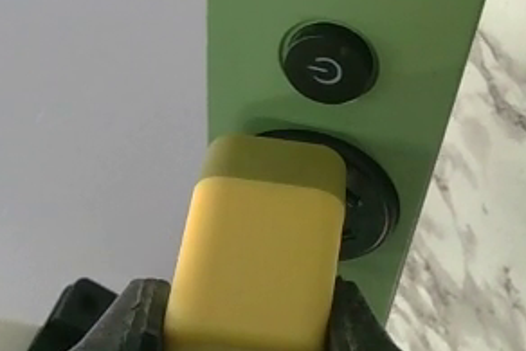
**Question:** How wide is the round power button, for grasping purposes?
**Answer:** About 1.5cm.

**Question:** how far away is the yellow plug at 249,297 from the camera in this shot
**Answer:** It's roughly 12.4cm from the lens.

